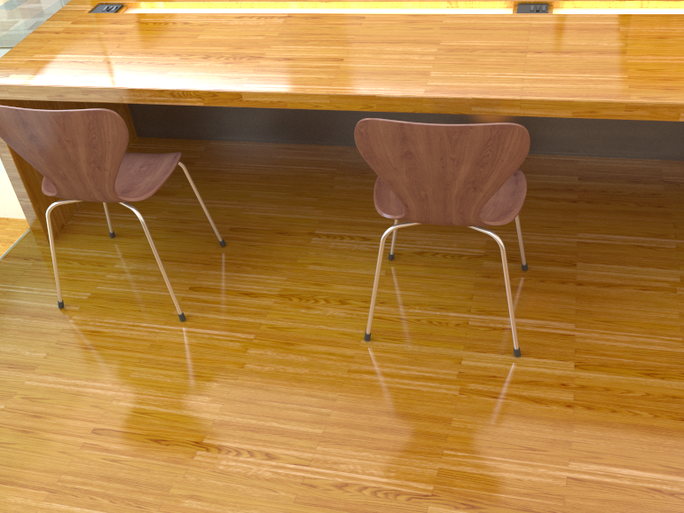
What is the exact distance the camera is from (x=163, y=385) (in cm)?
213

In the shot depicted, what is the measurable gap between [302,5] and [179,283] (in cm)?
99

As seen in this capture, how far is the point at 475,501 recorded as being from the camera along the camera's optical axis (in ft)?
5.81

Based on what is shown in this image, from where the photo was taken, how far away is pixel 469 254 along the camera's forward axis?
2456mm

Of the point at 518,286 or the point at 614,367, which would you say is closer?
the point at 614,367

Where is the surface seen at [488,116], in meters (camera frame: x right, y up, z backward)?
(0.52, 0.49, -2.81)

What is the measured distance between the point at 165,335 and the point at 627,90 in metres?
1.41

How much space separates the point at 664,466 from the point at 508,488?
14.2 inches

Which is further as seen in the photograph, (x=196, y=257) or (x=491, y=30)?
(x=196, y=257)

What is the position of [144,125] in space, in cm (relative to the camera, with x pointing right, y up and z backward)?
(-80, 53, -318)

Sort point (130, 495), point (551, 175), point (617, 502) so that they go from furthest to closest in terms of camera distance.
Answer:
point (551, 175) → point (130, 495) → point (617, 502)

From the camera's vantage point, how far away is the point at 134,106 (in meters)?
3.14

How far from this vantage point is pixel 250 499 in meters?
1.82

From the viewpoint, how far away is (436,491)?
1.80 meters

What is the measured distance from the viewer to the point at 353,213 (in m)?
2.68

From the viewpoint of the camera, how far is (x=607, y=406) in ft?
6.39

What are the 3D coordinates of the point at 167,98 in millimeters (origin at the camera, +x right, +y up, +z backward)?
(-486, 440, -2193)

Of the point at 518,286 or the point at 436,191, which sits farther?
the point at 518,286

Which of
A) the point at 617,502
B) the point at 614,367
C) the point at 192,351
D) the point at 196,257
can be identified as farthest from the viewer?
the point at 196,257

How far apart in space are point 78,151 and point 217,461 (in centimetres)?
86

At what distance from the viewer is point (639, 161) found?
2774 millimetres

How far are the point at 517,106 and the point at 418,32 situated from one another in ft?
1.62

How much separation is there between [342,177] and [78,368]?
116 centimetres
